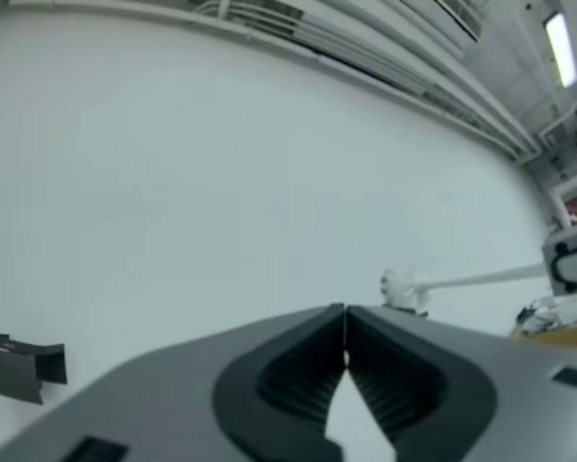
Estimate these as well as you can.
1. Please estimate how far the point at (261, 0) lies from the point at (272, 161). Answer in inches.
around 39.0 inches
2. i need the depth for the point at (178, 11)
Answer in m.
around 0.795 metres
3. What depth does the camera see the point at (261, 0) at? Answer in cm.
around 91.7 centimetres
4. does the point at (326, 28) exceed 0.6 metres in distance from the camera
yes
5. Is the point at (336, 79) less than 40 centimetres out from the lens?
no
